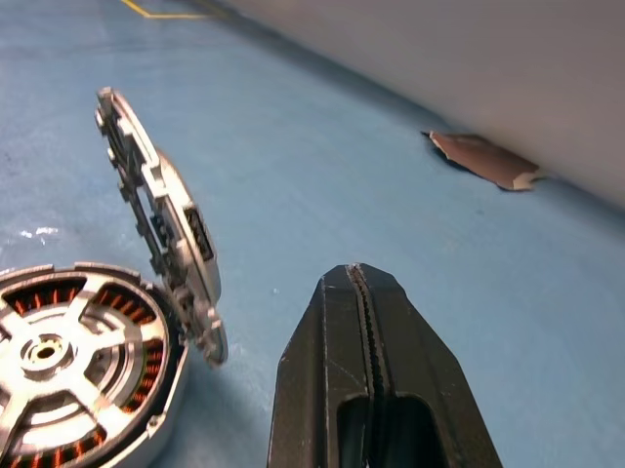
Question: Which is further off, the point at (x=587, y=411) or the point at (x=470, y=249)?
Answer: point at (x=470, y=249)

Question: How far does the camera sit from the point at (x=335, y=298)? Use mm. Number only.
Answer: 78

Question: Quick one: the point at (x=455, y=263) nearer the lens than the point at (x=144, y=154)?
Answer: no

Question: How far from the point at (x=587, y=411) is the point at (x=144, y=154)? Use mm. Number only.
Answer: 288

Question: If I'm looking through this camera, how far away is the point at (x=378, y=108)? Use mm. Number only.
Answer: 542

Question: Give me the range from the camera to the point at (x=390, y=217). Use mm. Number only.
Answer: 354

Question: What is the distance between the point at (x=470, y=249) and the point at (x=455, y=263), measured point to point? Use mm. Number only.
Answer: 31

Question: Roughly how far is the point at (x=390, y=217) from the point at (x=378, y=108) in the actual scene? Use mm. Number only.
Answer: 250

